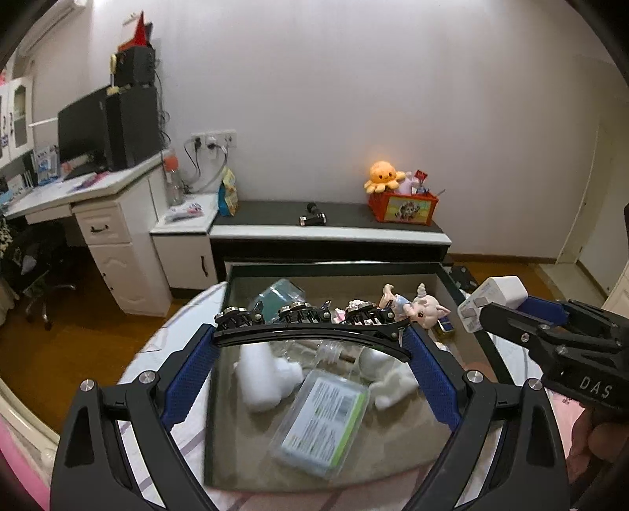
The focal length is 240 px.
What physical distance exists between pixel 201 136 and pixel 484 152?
171.3 cm

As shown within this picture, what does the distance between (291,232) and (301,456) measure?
0.946m

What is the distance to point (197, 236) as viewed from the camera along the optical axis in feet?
3.206

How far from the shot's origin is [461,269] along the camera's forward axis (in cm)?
155.4

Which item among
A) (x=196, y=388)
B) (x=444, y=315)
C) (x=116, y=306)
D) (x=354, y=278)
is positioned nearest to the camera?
(x=196, y=388)

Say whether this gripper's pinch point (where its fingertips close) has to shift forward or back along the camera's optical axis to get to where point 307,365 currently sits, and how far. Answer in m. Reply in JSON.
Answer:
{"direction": "forward", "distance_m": 0.086}

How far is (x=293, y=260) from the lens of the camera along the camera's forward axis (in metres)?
1.100

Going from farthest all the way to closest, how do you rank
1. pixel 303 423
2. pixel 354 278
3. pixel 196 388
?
pixel 354 278 → pixel 303 423 → pixel 196 388

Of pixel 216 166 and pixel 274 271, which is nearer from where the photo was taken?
pixel 274 271

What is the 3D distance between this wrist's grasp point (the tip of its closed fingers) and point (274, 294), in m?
0.117

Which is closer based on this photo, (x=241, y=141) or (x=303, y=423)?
(x=303, y=423)

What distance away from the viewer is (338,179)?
49.97 inches

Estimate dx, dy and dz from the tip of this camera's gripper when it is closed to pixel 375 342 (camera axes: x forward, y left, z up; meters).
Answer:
(-0.028, -0.030, -0.003)

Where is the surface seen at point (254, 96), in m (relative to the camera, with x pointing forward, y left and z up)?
(0.974, 0.264, 0.792)

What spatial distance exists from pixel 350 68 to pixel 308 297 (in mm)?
1170

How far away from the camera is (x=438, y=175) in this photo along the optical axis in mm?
1268

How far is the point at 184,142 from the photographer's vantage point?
1.058 metres

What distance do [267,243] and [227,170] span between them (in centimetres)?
43.7

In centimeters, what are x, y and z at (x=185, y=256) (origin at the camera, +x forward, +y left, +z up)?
(103.8, 58.2, 0.9)

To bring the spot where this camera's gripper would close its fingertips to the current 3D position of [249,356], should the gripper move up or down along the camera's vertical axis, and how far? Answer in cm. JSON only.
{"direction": "down", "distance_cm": 4.6}

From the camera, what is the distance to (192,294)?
46.69 inches

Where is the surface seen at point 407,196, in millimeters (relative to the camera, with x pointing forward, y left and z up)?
(1110, -493, 309)

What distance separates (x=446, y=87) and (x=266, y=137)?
3.455 feet

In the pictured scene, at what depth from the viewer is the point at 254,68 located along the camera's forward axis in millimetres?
879

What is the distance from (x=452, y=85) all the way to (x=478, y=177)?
64.5cm

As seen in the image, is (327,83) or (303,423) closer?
(303,423)

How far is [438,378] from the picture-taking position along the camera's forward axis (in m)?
0.070
